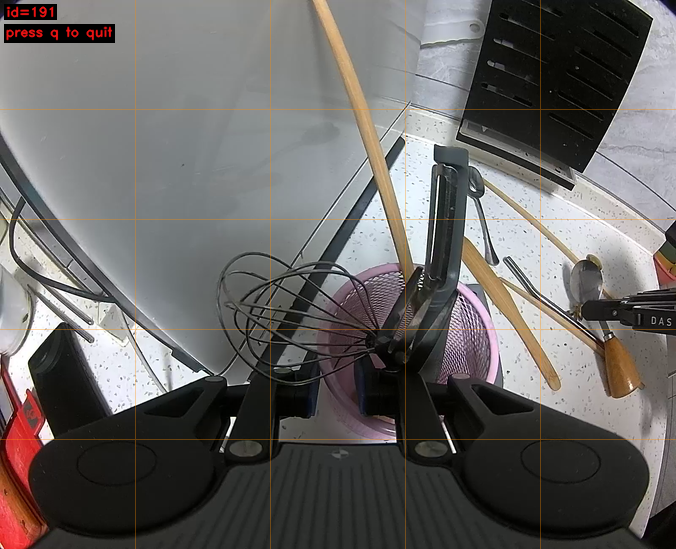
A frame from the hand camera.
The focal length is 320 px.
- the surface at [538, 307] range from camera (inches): 9.1
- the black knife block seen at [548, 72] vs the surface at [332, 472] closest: surface at [332, 472]
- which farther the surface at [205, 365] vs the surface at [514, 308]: surface at [514, 308]
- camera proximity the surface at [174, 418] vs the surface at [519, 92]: surface at [174, 418]
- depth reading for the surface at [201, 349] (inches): 4.7
